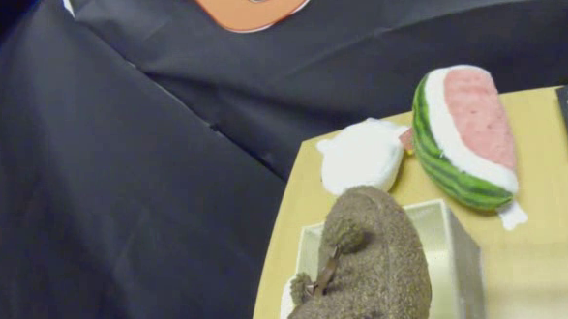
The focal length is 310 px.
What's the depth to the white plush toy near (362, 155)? 53.0 centimeters from the camera.
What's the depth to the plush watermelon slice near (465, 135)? 35.7 centimeters from the camera.
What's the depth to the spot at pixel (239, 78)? 87.5 centimeters from the camera.
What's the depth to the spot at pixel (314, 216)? 65.6 centimeters from the camera.
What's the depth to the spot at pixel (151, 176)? 92.7 centimeters from the camera.
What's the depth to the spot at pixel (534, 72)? 51.8 centimeters from the camera.
